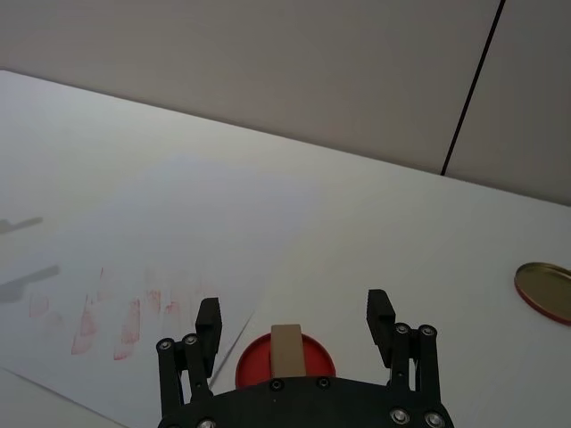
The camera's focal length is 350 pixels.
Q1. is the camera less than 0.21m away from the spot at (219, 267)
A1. No.

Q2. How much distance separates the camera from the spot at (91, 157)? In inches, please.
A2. About 17.6in from the camera.

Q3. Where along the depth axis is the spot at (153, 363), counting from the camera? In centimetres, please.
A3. Roughly 24.1cm from the viewpoint.

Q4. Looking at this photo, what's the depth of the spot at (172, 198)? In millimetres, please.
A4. I'd estimate 389mm.

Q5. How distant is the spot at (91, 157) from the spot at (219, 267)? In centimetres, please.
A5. ~26.0cm

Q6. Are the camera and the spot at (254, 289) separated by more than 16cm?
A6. Yes.

